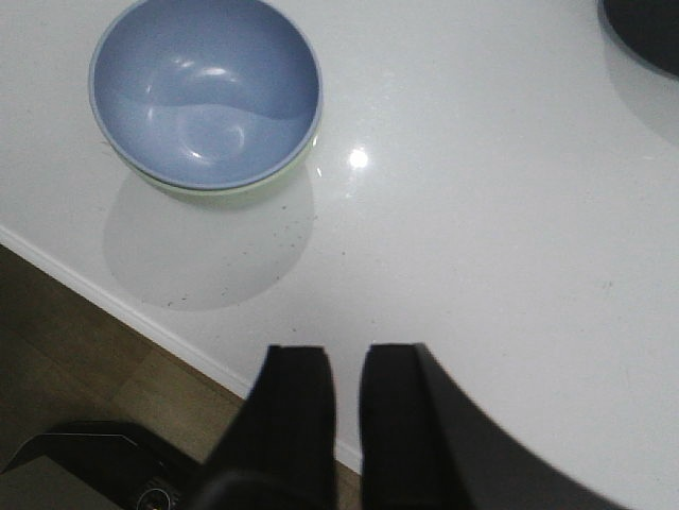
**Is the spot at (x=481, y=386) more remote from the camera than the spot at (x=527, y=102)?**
no

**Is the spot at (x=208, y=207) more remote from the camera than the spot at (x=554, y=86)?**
no

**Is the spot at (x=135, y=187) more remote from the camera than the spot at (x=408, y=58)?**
no

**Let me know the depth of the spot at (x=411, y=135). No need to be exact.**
392 mm

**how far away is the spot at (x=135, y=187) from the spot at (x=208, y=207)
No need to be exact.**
54 mm

